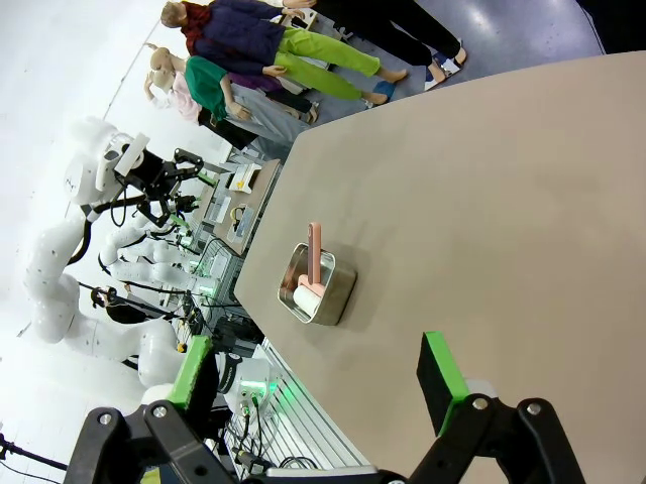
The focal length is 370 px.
### Work out how far point <316, 147> is from the camera's viewpoint. I need it in meters.
1.02 m

### What distance is point <23, 198> from the camera at, in meters?
3.16 m

### What depth would a depth sensor at the camera report for point <504, 94>, in meters?
0.46 m

### From this vantage point, how far off is point <364, 62>, in meters?
2.31 m

### Point <10, 193> and point <630, 301>: which one is nearer to the camera?
Point <630, 301>

### Let me check the distance from point <287, 51> to point <504, 94>. I need it in meters.
2.19 m

### is the camera less than 5 m away from point <287, 51>
Yes

